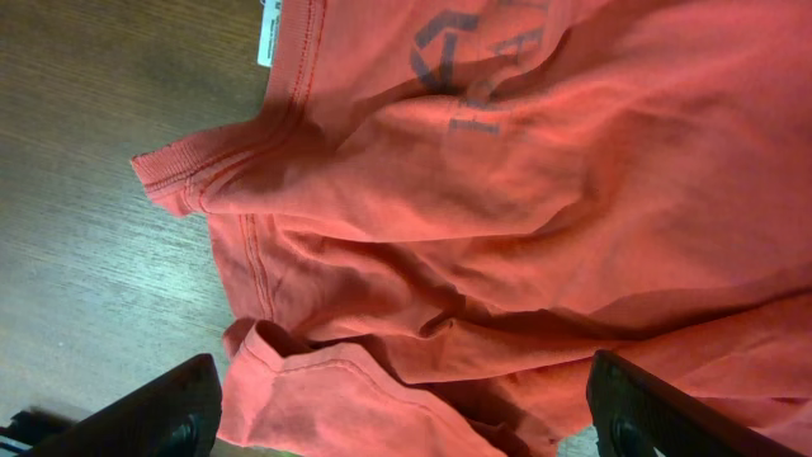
Relative to the end effector, the cloth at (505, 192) falls on the right.
From the viewpoint of this photo, the cloth is 0.194 meters away.
